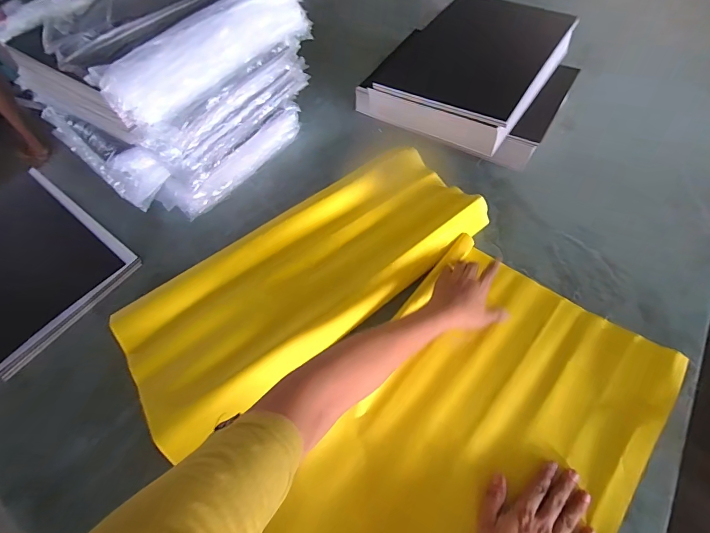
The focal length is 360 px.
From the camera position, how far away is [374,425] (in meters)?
0.479

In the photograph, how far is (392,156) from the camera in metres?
0.698

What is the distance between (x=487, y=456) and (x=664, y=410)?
22.3cm

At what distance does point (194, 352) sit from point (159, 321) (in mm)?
98

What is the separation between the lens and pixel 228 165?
0.697 meters

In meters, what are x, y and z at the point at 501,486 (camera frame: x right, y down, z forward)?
(0.173, 0.259, 0.429)

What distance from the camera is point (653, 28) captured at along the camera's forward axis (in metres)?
1.108

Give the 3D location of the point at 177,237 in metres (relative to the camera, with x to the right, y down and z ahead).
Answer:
(-0.337, -0.055, 0.692)

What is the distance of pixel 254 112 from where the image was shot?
2.123 feet

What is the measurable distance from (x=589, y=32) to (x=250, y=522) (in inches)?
63.16

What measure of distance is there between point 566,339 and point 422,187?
328mm

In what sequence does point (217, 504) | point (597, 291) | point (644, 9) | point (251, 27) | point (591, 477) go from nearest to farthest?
point (217, 504) → point (591, 477) → point (597, 291) → point (251, 27) → point (644, 9)

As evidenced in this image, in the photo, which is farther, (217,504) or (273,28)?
(273,28)

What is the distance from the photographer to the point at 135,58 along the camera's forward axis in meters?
0.493

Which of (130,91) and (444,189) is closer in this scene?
(130,91)

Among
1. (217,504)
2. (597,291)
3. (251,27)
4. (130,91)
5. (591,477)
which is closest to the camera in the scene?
(217,504)

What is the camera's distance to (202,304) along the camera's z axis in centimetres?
57.7

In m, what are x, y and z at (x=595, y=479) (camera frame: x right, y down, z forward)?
(0.287, 0.253, 0.434)

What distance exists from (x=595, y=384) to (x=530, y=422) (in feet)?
0.340

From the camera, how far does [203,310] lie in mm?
569

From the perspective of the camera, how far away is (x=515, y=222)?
0.634 metres

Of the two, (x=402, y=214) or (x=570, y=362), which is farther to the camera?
(x=402, y=214)

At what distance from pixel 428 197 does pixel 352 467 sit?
42.7 centimetres
